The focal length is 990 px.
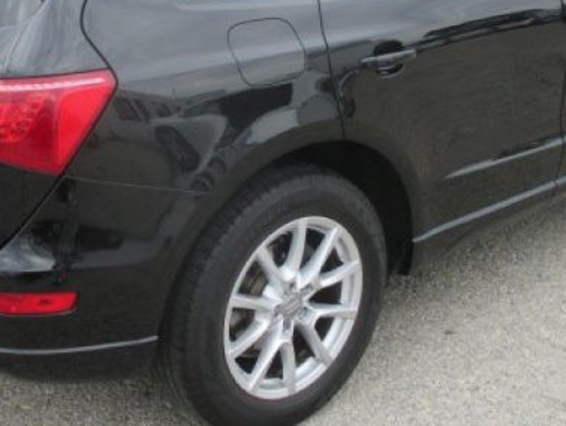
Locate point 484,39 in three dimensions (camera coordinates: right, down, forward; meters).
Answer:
(0.64, -0.55, 3.15)

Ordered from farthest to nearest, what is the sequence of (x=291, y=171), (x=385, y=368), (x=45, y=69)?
(x=385, y=368)
(x=291, y=171)
(x=45, y=69)

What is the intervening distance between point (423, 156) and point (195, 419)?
103 cm

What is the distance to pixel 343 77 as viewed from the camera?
2.75 m

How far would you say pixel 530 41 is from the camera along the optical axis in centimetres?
330

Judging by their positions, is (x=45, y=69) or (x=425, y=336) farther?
(x=425, y=336)

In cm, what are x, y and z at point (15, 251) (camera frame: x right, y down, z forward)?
(-65, 9, 242)

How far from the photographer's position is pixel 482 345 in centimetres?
343

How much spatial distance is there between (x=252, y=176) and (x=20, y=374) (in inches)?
30.6

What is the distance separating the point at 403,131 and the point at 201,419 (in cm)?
101

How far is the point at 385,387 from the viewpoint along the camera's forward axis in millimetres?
3212

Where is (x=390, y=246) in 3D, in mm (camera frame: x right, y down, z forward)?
(350, 108, 3274)

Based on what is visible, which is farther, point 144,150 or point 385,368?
point 385,368

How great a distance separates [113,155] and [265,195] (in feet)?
1.55

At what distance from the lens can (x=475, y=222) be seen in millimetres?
3374

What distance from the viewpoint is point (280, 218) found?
271 centimetres

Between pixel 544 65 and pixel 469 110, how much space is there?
0.40m

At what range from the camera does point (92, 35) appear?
2370 mm

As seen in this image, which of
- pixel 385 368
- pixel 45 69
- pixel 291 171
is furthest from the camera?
pixel 385 368

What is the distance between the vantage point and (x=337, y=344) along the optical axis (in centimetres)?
305

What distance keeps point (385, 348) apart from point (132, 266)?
4.05 feet

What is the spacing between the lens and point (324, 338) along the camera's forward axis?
306 centimetres

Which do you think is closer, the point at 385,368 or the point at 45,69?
the point at 45,69
